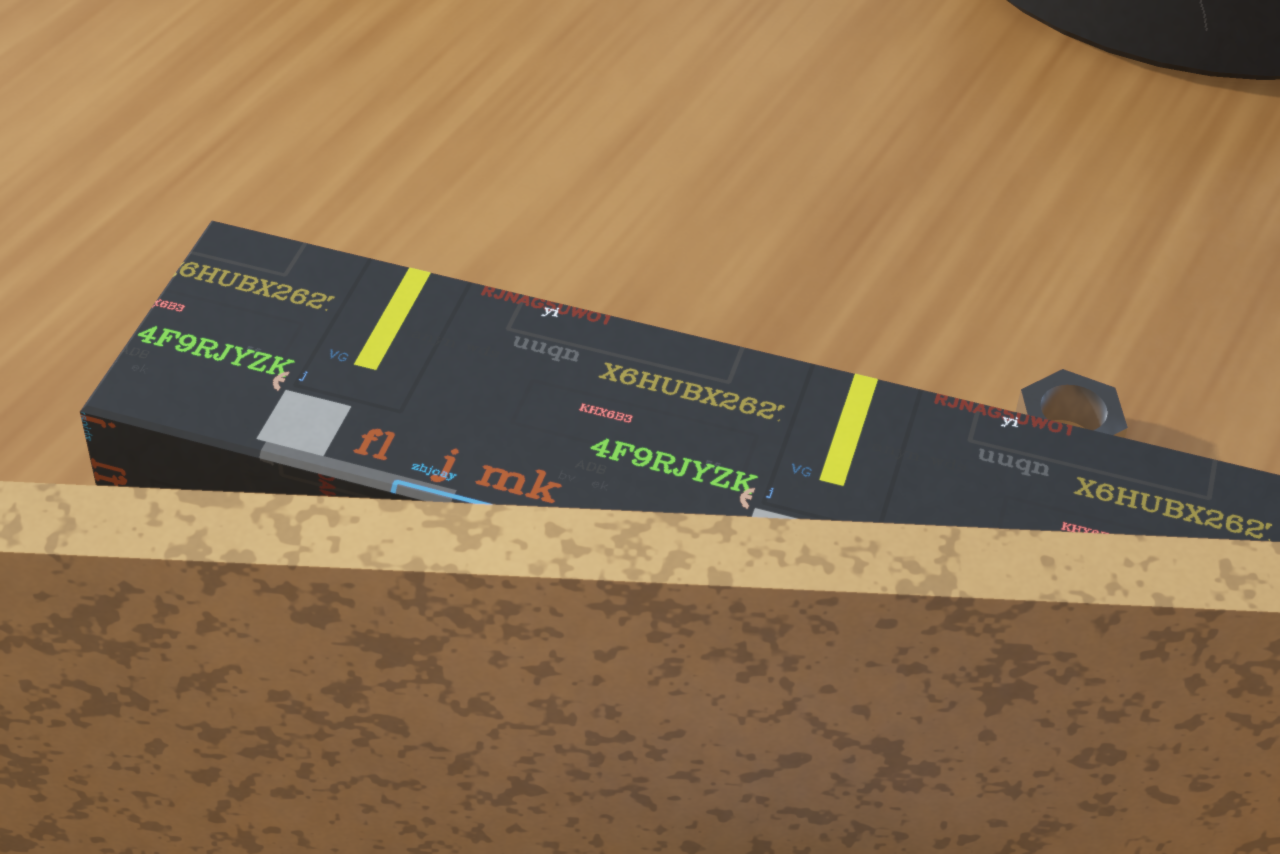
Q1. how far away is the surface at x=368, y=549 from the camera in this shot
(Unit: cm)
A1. Around 23.5cm

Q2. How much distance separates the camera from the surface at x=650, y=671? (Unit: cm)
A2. Around 24.4cm

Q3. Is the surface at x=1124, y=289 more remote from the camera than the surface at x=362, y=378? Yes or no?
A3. Yes

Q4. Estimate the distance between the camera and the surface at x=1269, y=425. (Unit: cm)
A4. Around 35.9cm

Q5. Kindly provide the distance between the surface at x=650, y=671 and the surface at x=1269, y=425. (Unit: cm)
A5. Around 15.9cm

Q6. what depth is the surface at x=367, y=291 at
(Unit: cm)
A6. Around 31.8cm

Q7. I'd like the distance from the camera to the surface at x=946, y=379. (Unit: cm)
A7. Around 36.4cm

